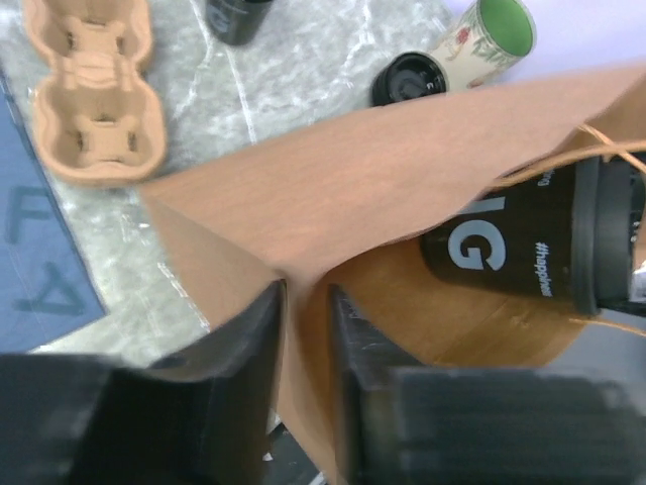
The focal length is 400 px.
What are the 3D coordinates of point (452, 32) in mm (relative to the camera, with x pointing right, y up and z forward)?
(185, 300, 554)

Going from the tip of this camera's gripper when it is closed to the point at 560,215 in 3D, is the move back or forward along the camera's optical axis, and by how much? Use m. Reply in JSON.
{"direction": "forward", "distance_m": 0.034}

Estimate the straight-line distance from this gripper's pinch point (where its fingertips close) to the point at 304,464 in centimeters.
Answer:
35.3

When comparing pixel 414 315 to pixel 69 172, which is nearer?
pixel 414 315

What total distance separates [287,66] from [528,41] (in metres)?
0.336

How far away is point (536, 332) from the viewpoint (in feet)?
0.785

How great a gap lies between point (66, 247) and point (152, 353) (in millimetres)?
132

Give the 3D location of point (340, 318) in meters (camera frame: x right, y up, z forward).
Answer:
(0.005, -0.021, 0.111)

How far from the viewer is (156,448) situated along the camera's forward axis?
5.4cm

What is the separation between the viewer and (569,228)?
179mm

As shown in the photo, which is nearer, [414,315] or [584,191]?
[584,191]

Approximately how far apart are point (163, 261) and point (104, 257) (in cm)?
5.5

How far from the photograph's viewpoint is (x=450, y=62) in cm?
56.6

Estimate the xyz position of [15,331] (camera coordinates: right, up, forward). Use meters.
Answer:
(-0.275, -0.078, 0.351)

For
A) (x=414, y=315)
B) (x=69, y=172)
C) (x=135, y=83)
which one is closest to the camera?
(x=414, y=315)

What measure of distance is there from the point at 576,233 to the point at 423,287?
0.103 metres

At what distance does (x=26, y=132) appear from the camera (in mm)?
384

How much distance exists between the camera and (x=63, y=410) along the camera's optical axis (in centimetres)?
3.8

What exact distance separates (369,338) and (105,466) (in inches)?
2.39

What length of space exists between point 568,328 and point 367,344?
197mm

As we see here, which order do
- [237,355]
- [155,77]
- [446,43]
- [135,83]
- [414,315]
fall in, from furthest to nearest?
[446,43], [155,77], [135,83], [414,315], [237,355]

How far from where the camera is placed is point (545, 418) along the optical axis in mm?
31

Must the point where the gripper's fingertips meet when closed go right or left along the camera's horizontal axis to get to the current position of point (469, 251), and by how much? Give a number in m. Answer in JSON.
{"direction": "right", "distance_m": 0.089}

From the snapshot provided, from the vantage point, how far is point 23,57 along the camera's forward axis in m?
0.398

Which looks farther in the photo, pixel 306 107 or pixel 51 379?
pixel 306 107

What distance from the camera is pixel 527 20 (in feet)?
1.795

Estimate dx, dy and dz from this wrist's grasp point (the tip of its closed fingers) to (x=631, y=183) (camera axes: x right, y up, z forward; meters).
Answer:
(0.148, 0.046, 0.030)
